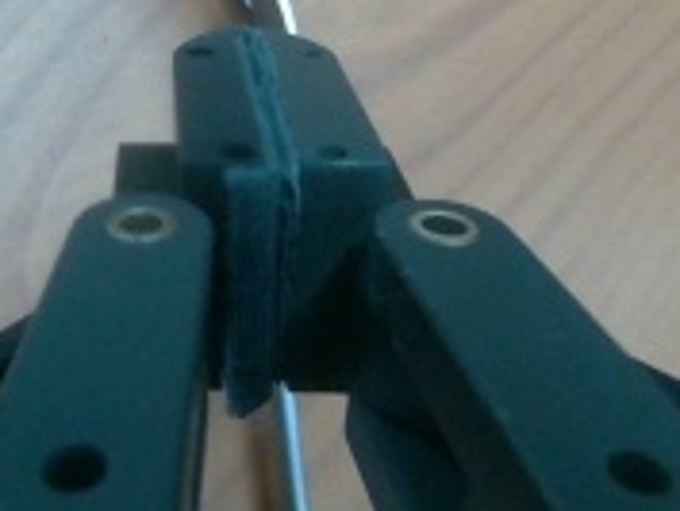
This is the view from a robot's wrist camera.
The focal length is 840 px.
### Tell me the distance from the viewpoint to pixel (101, 136).
1) 69 mm
2) 136 mm
3) 529 mm
4) 268 mm
2

### For this image, determine the depth of pixel (86, 340).
1) 228 mm
2) 63 mm
3) 119 mm
2

### Is pixel (213, 97) more distant from the camera than 70 mm?
1) Yes
2) No
1

